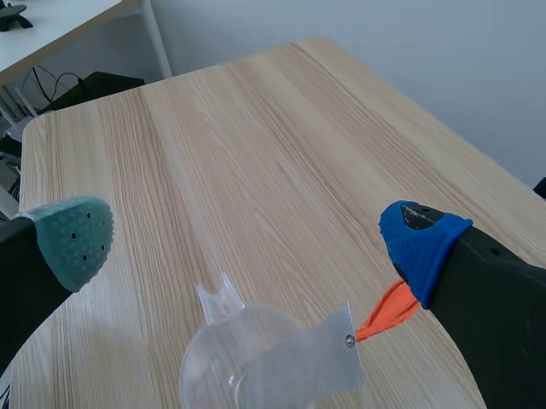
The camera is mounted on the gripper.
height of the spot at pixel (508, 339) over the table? It's 25.5cm up.
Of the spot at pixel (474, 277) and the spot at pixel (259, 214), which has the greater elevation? It's the spot at pixel (474, 277).
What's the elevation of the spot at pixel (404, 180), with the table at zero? It's 0.0cm up.
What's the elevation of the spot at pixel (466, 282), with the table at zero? Its height is 25.2cm.
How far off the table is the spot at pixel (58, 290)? Its height is 24.5cm.
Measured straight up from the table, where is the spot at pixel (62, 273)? Its height is 24.9cm.
